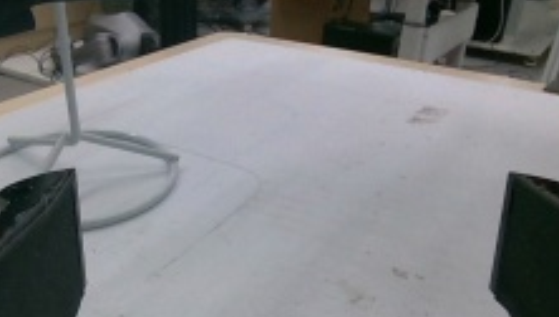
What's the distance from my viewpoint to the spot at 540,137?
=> about 468 millimeters
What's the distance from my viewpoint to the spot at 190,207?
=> about 323 millimeters
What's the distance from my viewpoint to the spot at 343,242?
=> about 302 millimeters
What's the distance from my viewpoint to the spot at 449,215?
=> about 338 millimeters
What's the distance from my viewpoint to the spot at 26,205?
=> about 83 millimeters
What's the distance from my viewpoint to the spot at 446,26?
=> about 2373 millimeters
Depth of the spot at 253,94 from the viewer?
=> about 523 millimeters
